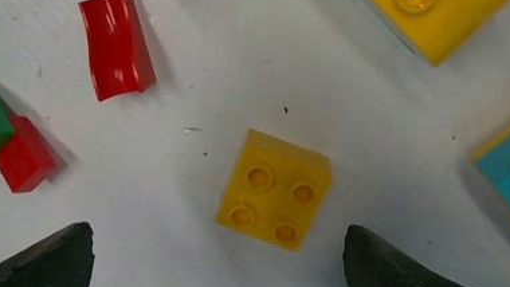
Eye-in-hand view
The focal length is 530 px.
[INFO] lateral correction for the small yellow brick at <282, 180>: right
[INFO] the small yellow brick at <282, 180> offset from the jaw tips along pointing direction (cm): 2.9
